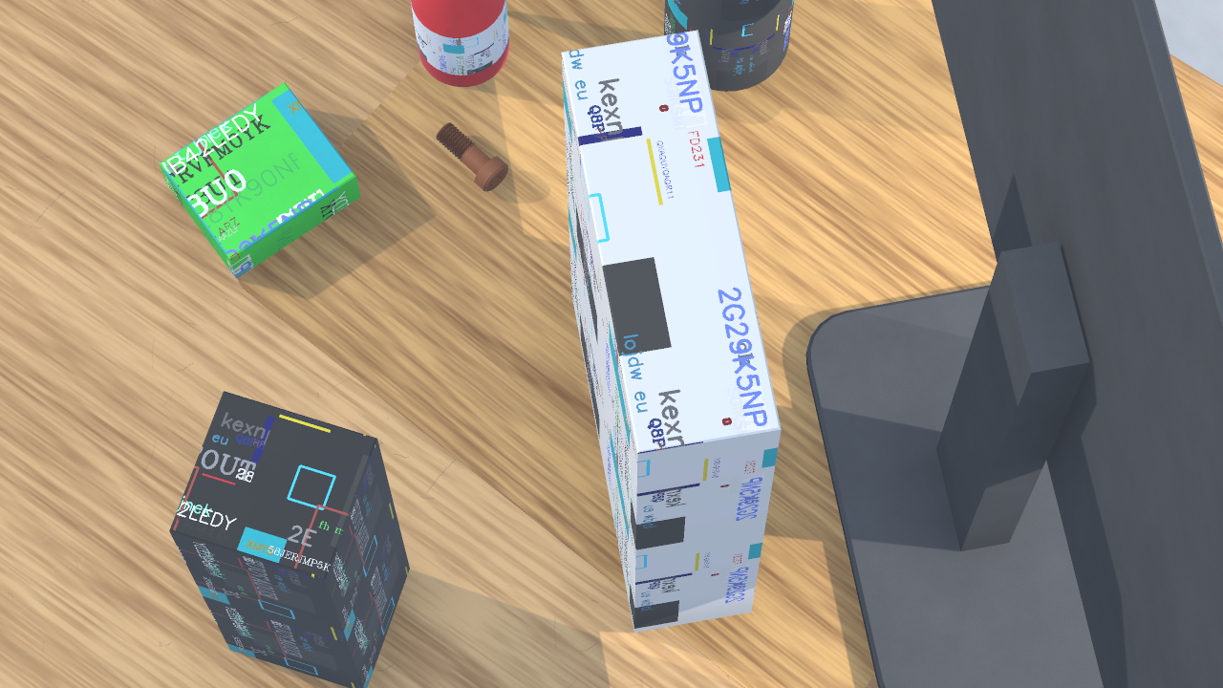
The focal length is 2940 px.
[INFO] nearer of the box at pixel [668, 329] and the bolt at pixel [473, 158]: the box
[INFO] the spot at pixel [1083, 428] depth estimate: 1.27m
[INFO] depth of the spot at pixel [397, 546]: 1.43m
[INFO] the spot at pixel [722, 640] depth from viewpoint: 1.47m
